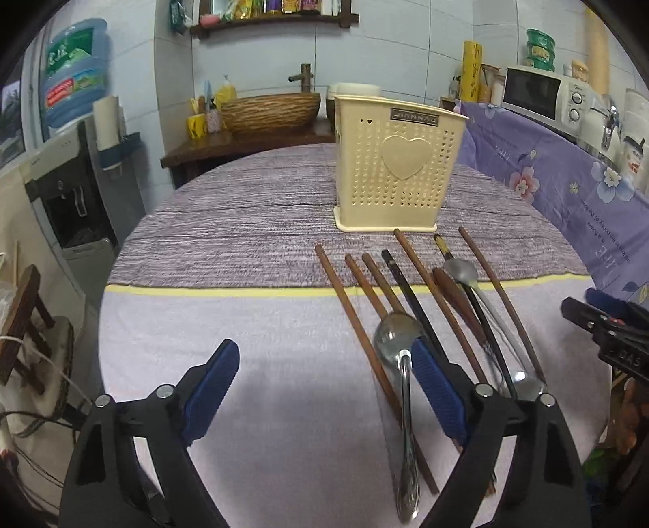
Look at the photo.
At what distance from the camera does the black chopstick seen at (409,293) appear? In millimeters, please.
Answer: 218 mm.
How far apart are the black chopstick seen at (409,293) and the cream perforated utensil holder seen at (398,167) in real space, point to point? In millimeters, please.
Answer: 132 mm.
So how far away from us is the cream perforated utensil holder seen at (398,167) in this picture? In millimeters, please.
Answer: 239 mm.
